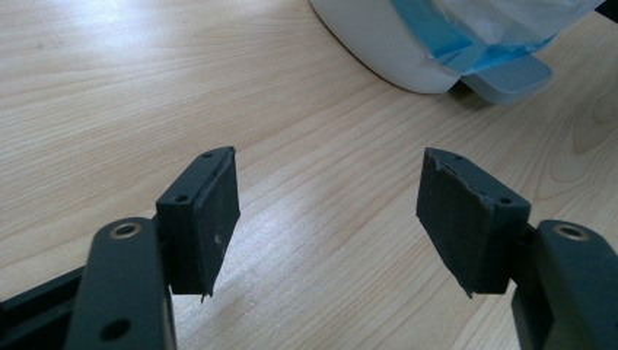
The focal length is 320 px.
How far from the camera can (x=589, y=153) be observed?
9.42 inches

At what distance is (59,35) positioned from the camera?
8.00 inches

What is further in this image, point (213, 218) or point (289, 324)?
point (289, 324)

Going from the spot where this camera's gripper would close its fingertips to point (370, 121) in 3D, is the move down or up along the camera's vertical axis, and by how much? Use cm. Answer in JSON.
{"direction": "up", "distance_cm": 3.8}

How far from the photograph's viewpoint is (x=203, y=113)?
19.1 centimetres

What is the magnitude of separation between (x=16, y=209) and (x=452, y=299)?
209 millimetres

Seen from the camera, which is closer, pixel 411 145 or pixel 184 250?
pixel 184 250

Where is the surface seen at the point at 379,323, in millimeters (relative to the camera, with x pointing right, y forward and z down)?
(32, 144, 68)

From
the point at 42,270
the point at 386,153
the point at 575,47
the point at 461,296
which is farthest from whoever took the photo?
the point at 575,47

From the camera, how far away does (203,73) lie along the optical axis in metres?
0.209

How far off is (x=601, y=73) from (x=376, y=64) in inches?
9.95

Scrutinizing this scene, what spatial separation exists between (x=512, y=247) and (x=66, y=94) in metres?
0.224

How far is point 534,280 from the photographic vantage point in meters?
0.070

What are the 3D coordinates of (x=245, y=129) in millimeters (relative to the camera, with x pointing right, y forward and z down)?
(-38, 190, -28)

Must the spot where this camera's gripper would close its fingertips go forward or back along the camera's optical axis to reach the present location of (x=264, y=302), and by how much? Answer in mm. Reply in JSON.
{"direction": "forward", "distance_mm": 28}

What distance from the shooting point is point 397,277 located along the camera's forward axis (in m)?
0.157

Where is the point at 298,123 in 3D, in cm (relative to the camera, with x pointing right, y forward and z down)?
(-0.7, 20.1, -3.3)

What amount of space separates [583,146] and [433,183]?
22.5 cm

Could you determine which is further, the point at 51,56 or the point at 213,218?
the point at 51,56

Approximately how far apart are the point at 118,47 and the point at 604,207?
34.1 centimetres

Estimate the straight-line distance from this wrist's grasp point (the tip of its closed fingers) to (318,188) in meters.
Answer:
0.066

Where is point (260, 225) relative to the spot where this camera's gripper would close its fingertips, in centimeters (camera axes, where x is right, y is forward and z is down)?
(-3.4, 4.7, 2.3)

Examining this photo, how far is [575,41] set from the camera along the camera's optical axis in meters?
0.341

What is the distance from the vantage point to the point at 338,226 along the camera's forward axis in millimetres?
167

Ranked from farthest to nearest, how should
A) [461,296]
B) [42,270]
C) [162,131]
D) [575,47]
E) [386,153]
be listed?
[575,47], [386,153], [162,131], [461,296], [42,270]

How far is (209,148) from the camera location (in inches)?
7.01

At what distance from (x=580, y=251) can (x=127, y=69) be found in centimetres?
23.2
